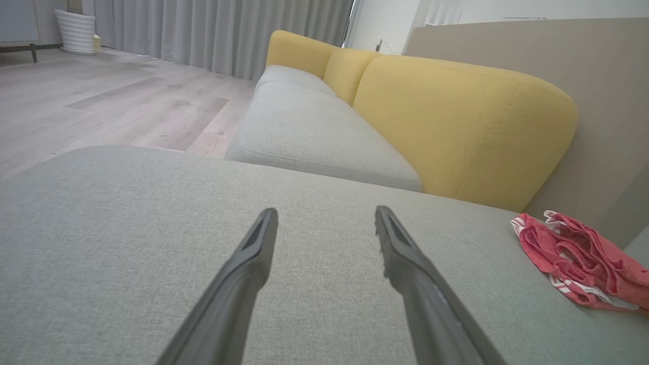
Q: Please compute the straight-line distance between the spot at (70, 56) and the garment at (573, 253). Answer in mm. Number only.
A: 3666
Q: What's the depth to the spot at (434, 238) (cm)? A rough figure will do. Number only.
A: 36
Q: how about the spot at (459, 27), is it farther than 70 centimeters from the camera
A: Yes.
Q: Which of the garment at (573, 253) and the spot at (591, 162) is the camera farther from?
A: spot at (591, 162)
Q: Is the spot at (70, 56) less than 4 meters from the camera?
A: Yes.
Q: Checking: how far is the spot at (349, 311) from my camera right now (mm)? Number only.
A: 228
